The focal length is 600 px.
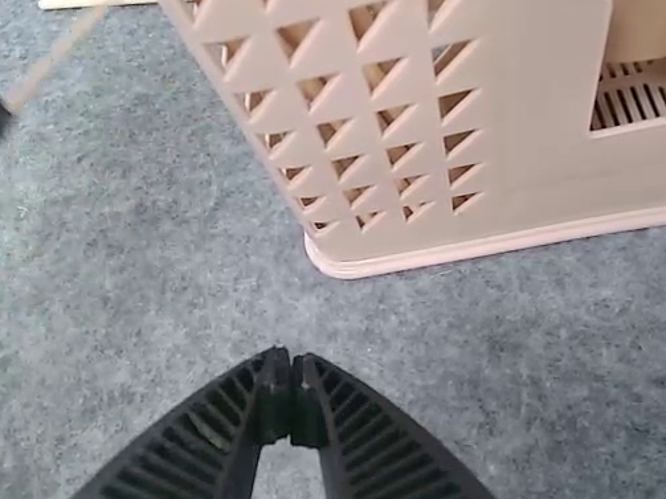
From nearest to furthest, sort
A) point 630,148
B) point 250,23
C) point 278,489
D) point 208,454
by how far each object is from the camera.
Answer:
point 208,454
point 250,23
point 630,148
point 278,489

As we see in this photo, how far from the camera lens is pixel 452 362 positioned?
0.659 feet

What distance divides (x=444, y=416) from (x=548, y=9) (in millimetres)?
124

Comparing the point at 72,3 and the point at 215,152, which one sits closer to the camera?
the point at 215,152

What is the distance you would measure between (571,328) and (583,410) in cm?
2.7

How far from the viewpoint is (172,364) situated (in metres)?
0.228

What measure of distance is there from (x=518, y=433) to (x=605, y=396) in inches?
1.15

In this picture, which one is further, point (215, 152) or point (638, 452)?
point (215, 152)

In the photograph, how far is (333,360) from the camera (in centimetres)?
21.2

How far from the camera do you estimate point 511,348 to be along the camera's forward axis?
0.198 metres

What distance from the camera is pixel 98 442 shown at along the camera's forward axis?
0.722 ft

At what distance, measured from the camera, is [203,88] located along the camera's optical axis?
299mm

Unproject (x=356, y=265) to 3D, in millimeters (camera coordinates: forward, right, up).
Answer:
(223, 9, -6)

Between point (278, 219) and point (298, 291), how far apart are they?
36mm

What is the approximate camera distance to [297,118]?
154 millimetres

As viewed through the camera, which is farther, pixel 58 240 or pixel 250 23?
pixel 58 240

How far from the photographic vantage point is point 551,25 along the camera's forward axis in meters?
0.131

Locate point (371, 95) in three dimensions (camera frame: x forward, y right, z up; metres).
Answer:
(0.148, 0.009, 0.038)

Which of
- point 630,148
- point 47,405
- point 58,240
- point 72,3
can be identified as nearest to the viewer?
point 630,148

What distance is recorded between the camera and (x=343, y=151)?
6.54 inches

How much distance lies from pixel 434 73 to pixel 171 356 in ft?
0.486

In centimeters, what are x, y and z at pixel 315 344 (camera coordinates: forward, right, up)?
(21.6, -0.6, -3.5)

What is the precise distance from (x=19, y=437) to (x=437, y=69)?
20.5 centimetres
